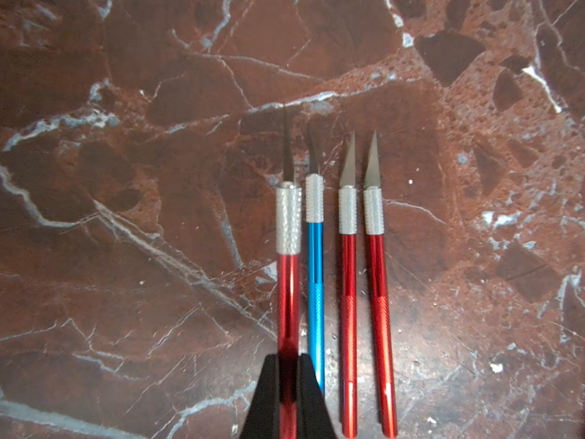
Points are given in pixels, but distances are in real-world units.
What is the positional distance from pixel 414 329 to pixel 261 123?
12.2cm

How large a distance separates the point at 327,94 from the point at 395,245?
76mm

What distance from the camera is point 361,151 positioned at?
0.12 m

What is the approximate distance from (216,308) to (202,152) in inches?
2.82

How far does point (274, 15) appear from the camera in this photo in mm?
120

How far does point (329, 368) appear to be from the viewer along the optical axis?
12.9cm

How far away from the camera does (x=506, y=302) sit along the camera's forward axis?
132 millimetres

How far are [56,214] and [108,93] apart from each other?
59 millimetres

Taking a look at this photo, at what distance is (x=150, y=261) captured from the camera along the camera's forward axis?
12.4 cm

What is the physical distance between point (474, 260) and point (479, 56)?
92mm

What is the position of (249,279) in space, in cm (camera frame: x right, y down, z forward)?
(-2.1, 2.8, 12.6)

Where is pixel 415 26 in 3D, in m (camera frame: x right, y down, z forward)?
(0.058, -0.085, 0.123)

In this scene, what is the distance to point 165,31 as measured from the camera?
4.66 inches

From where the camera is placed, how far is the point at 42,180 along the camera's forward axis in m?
0.12

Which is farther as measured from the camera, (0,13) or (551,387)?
(551,387)

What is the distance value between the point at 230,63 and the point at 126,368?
148 mm

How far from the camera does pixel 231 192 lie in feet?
0.41

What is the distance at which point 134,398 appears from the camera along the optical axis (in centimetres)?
12.7

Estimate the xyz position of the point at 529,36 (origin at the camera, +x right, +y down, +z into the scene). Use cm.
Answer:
(11.3, -8.2, 12.5)
